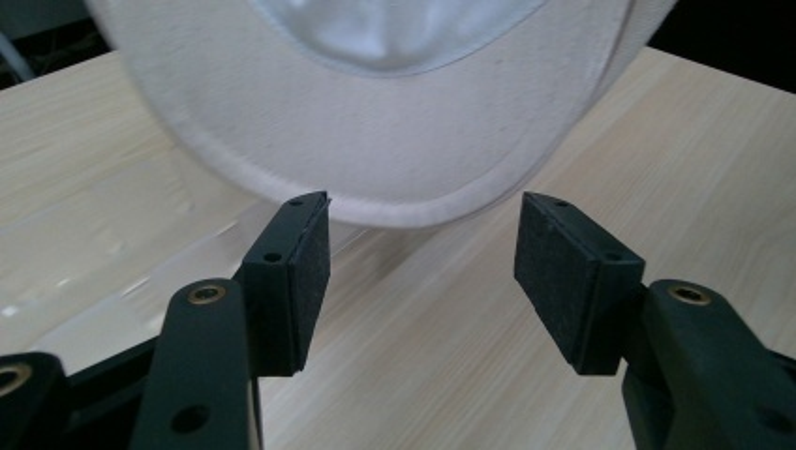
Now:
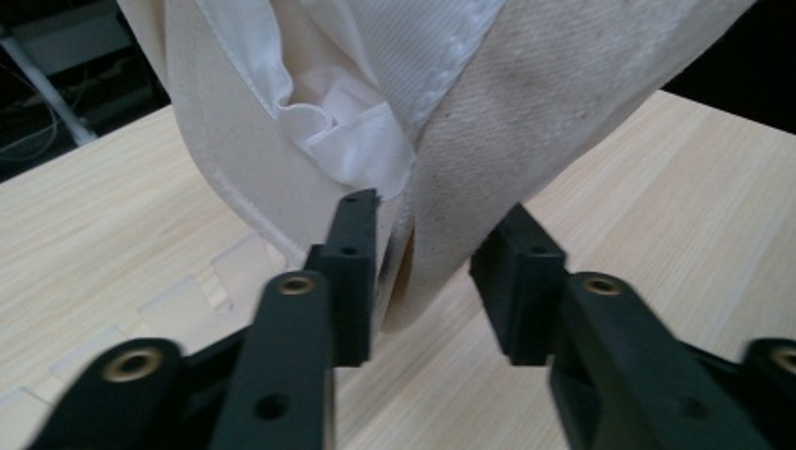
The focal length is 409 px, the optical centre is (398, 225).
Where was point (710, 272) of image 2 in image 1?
[671, 192]
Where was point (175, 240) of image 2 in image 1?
[137, 162]
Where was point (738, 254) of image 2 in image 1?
[698, 177]
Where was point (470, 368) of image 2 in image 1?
[434, 273]
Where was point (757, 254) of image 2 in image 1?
[716, 177]
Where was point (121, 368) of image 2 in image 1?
on the gripper
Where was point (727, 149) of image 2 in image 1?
[692, 89]
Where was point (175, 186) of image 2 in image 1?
[140, 114]
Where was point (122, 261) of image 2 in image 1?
[81, 180]
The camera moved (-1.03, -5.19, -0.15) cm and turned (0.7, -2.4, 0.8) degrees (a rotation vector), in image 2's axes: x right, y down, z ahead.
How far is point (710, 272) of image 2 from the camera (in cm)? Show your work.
In image 1: (671, 192)
Lens distortion: small
With the camera's turn undone = (671, 192) rotated by (-0.7, 2.4, -0.8) degrees = (696, 192)
Disparity in y = 192 − 272 = -80 px
Pixels from centre = 192 − 225 = -33 px
Depth = (focal length × move down − pixels from centre × move ahead) / disparity = (409 × (-5.19) − (-33) × (-0.15)) / (-80) = (-2122.71 − 4.95) / (-80) = -2127.66 / (-80) = 26.6 cm
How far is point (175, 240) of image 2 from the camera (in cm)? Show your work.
In image 1: (137, 162)
Lens distortion: small
With the camera's turn undone = (137, 162) rotated by (-0.7, 2.4, -0.8) degrees = (160, 172)
Disparity in y = 172 − 240 = -68 px
Pixels from centre = 172 − 225 = -53 px
Depth = (focal length × move down − pixels from centre × move ahead) / disparity = (409 × (-5.19) − (-53) × (-0.15)) / (-68) = (-2122.71 − 7.95) / (-68) = -2130.66 / (-68) = 31.3 cm
